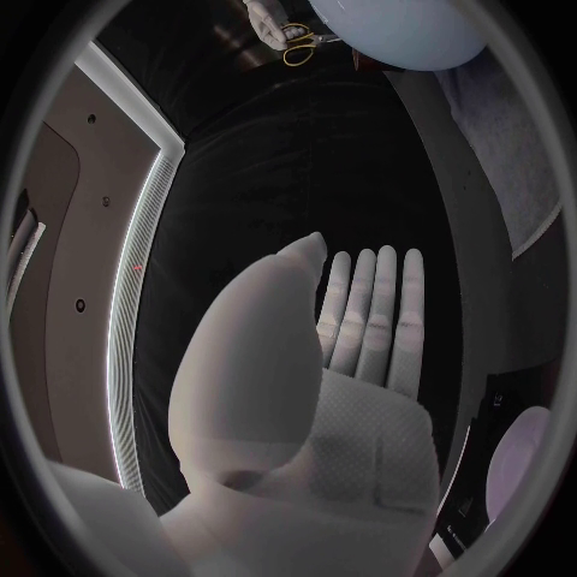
In the real scene, the surface at (x=173, y=350) and the surface at (x=272, y=242) are separated by 67cm, point to point.
From the lens, the surface at (x=216, y=174) is about 84cm away.
The camera sees the surface at (x=275, y=174) at a depth of 68cm.
In camera coordinates, the surface at (x=178, y=325) has a depth of 71cm.
The camera depth at the surface at (x=173, y=350) is 69cm.
The picture puts the surface at (x=272, y=242) at a depth of 61cm.
Between the surface at (x=155, y=197) and the surface at (x=351, y=206), the more distant from the lens is the surface at (x=155, y=197).
